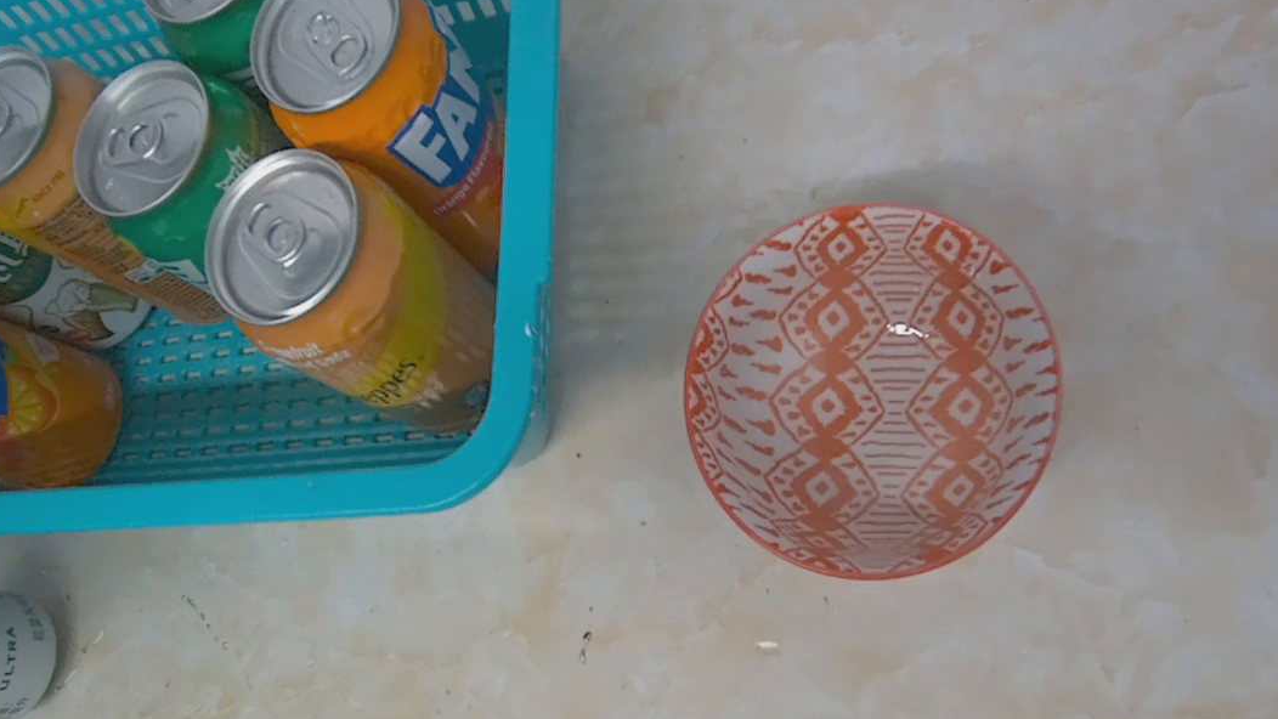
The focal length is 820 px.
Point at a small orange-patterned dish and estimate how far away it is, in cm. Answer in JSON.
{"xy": [876, 352], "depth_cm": 29.8}
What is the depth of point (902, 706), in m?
0.285
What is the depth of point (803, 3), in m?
0.351
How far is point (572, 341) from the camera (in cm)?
34.6
